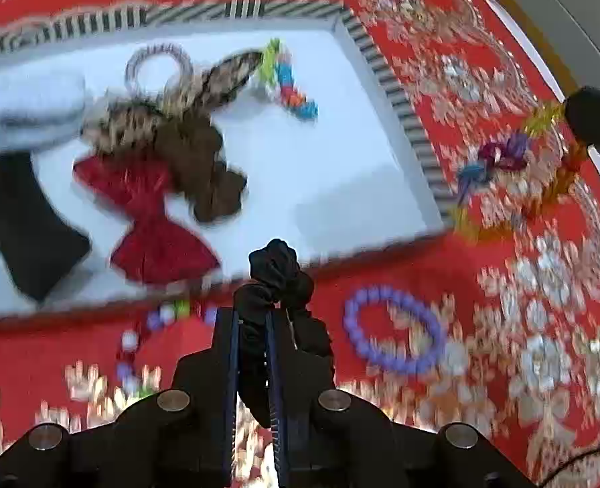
the red bow located at (157, 222) depth estimate (millimeters): 231
the striped tray located at (395, 101) depth estimate (millimeters): 307
the brown bow located at (187, 148) depth estimate (millimeters): 245
the black pouch located at (23, 222) depth estimate (millimeters): 192
pixel (216, 66) depth estimate (millimeters): 253
pixel (547, 460) depth estimate (millimeters): 258
pixel (114, 440) distance from viewpoint (millimeters): 64
range to the red tablecloth located at (555, 376) (millimeters): 287
